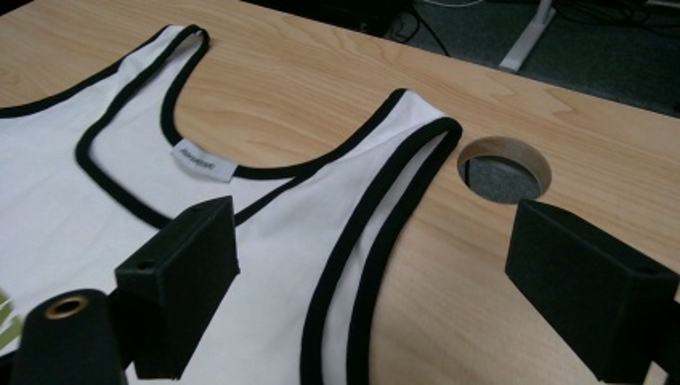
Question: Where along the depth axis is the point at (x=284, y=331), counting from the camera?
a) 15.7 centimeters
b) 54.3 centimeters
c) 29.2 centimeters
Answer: a)

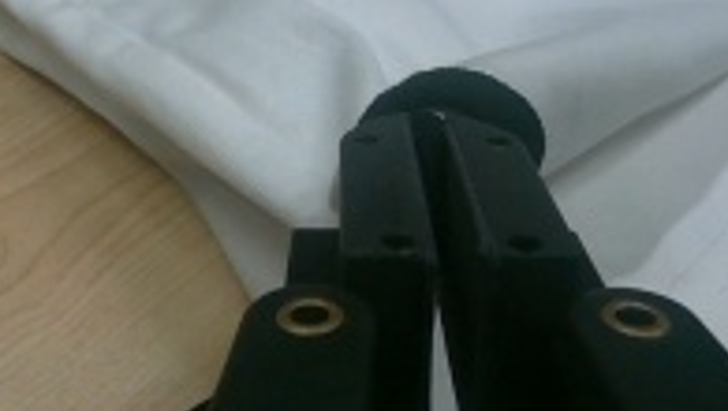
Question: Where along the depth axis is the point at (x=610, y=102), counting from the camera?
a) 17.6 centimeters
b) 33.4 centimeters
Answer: a)

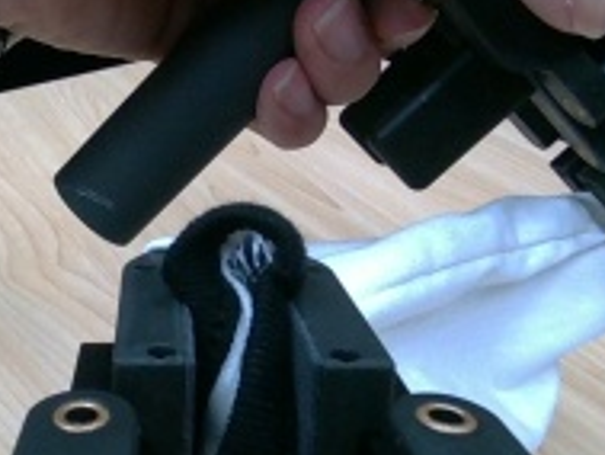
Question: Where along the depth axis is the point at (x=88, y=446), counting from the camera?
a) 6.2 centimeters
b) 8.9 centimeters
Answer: a)

